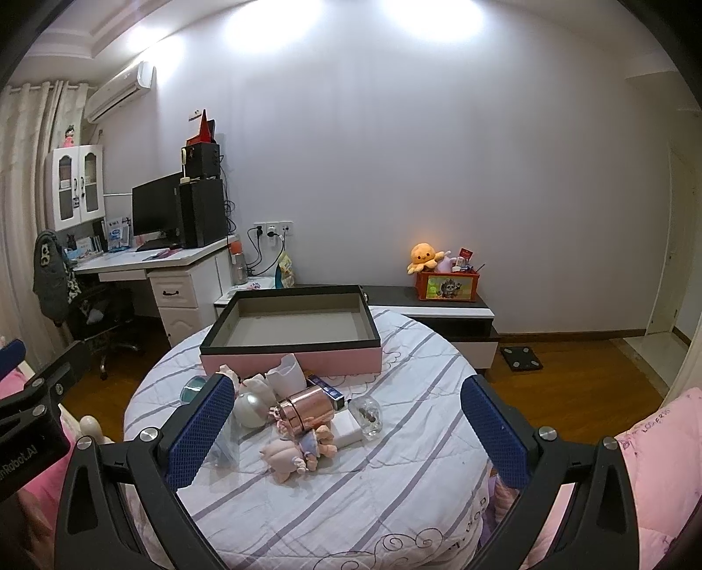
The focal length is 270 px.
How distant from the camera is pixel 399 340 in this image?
0.490 meters

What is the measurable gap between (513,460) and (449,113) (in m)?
1.678

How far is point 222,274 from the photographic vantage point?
1442 mm

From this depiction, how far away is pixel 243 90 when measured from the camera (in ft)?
4.009

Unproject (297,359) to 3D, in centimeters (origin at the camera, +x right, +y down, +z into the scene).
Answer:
(-7.0, 8.6, 38.8)

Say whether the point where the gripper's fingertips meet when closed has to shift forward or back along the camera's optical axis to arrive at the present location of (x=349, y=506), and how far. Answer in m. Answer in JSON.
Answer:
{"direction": "forward", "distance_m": 0.079}

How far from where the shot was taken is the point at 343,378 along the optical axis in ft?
1.320

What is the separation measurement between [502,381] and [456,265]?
28.84 inches

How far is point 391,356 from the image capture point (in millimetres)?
449

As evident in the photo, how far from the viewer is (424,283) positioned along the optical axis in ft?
4.528

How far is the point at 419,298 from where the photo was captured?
1433 mm

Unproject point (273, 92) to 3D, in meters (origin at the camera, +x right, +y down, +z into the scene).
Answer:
(-0.435, -1.251, 1.227)

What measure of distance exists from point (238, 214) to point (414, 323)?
141.4 centimetres

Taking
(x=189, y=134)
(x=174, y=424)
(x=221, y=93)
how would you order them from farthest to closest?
1. (x=221, y=93)
2. (x=189, y=134)
3. (x=174, y=424)

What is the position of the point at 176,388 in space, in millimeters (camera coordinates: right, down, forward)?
(-271, 141, 357)

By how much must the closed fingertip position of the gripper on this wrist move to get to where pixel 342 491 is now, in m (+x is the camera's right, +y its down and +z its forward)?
(-0.005, 0.157, 0.096)

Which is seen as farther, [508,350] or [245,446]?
[508,350]

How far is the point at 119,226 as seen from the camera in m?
1.619

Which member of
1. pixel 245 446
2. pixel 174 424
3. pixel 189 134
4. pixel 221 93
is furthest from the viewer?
pixel 221 93

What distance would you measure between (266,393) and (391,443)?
0.169 m

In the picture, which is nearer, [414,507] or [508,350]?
[414,507]

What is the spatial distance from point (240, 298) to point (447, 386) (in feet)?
1.527

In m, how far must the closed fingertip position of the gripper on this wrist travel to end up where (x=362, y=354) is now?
0.271

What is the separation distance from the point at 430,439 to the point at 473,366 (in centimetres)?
124.3

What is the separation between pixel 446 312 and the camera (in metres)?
1.284

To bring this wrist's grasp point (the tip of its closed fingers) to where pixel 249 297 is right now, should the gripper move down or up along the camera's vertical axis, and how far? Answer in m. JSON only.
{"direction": "up", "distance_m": 0.043}

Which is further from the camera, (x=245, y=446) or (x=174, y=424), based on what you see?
(x=245, y=446)
